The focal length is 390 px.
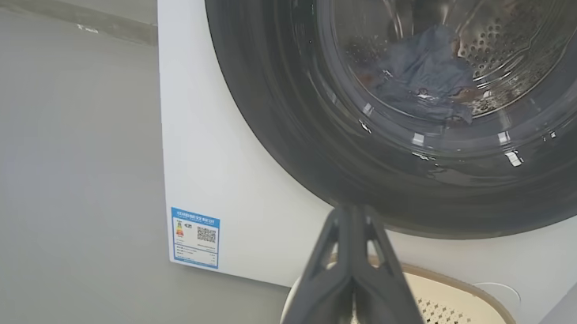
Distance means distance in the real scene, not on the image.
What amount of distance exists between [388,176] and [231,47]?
0.700ft

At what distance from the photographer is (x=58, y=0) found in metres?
1.346

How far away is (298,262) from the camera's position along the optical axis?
57.2 centimetres

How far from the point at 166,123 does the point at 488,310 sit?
0.480 meters

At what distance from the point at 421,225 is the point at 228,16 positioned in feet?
0.994

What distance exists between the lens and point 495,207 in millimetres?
401

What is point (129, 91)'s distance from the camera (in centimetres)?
108.7

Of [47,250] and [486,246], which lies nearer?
[486,246]

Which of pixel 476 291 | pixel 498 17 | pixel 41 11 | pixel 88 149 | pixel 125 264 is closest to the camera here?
pixel 498 17

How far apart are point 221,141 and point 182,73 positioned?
0.282 feet

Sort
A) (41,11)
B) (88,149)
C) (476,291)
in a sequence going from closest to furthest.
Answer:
(476,291)
(88,149)
(41,11)

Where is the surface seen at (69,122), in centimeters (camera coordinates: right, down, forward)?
(-46.7, -8.3, 93.8)

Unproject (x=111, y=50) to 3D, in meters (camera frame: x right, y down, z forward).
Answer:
(-0.516, -0.328, 1.271)

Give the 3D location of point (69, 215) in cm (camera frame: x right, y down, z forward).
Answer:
(-35.6, 9.0, 71.2)

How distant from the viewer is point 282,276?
598mm

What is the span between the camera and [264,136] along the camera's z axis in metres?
0.431

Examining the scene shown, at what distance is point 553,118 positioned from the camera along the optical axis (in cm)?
38.7

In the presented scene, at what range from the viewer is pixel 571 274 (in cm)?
48.2

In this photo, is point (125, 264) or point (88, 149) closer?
point (125, 264)

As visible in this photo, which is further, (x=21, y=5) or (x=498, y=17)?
(x=21, y=5)

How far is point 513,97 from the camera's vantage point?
0.413m

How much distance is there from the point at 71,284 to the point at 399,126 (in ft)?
1.673

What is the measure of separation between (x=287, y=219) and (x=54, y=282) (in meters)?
0.345
